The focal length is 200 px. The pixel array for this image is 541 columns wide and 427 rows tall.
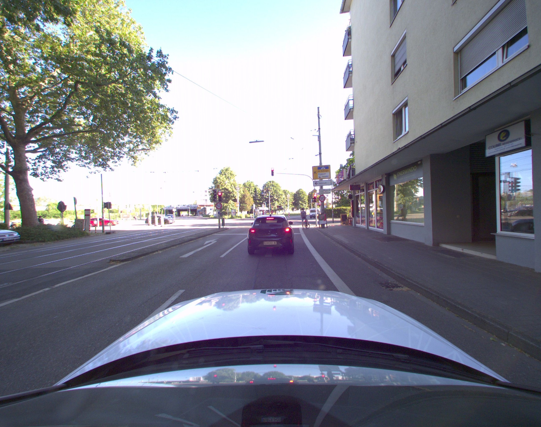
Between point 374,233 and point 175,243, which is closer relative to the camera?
point 175,243

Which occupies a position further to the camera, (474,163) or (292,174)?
(292,174)

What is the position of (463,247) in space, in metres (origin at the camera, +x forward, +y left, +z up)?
(6.03, -5.65, -1.05)

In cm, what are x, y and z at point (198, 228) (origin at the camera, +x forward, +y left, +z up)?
(2051, 772, -164)

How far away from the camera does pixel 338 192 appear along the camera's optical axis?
40.5 meters

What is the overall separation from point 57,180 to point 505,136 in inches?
1096

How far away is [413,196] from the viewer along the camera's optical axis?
9.43 metres

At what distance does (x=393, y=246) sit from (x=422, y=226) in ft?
5.55

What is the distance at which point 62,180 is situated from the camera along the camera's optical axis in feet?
60.6

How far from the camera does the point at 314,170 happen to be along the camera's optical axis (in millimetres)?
17594

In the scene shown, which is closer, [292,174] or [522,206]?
[522,206]

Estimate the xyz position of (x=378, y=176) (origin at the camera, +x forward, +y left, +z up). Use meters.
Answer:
(11.39, -5.88, 1.98)

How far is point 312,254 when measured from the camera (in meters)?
7.20

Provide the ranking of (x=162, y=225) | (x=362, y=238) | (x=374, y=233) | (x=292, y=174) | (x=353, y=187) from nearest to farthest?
(x=362, y=238) < (x=374, y=233) < (x=353, y=187) < (x=292, y=174) < (x=162, y=225)

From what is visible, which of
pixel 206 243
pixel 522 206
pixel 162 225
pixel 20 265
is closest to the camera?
pixel 522 206

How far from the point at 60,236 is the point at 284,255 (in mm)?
16927

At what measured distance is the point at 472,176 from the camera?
7.13 m

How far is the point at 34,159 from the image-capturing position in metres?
17.3

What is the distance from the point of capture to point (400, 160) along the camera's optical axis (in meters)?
7.73

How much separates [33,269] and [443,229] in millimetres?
12766

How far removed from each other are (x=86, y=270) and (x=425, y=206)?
10.9 m

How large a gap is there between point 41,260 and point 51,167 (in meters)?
16.9

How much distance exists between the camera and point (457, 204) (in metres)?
6.96
